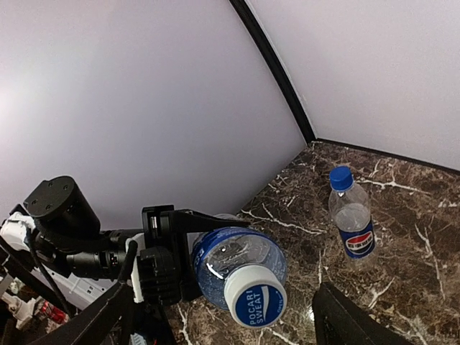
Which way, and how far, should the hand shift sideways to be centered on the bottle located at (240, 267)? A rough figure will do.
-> Right by 1 cm.
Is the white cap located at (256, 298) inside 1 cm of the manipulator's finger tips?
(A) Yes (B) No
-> (B)
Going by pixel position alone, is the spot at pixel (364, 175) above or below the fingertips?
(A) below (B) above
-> (B)
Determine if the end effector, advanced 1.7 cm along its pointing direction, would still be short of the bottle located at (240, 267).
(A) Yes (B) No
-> (A)
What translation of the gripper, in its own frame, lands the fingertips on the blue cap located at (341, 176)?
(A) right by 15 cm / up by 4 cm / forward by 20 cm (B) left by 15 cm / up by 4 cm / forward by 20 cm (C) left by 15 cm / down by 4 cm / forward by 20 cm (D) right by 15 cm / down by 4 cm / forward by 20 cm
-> (D)
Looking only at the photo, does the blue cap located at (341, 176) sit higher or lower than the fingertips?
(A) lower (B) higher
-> (B)
